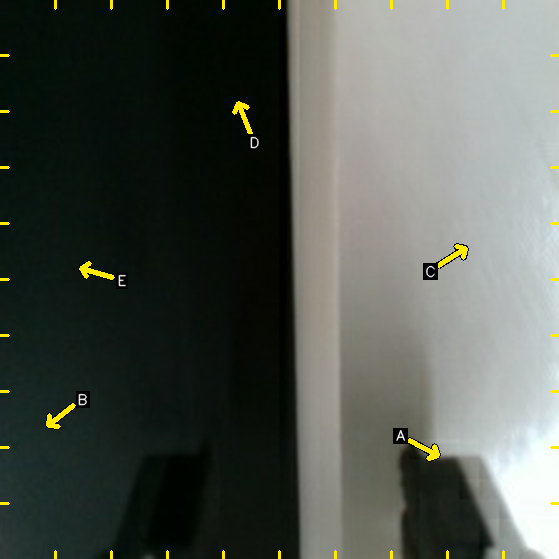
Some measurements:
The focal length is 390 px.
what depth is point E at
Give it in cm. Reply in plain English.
It's about 8.7 cm away.
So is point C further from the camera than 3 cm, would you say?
yep
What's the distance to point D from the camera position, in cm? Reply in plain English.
Looks like 8.2 cm.
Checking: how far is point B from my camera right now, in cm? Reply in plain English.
Its depth is about 9.2 cm.
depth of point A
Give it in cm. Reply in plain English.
8.8 cm.
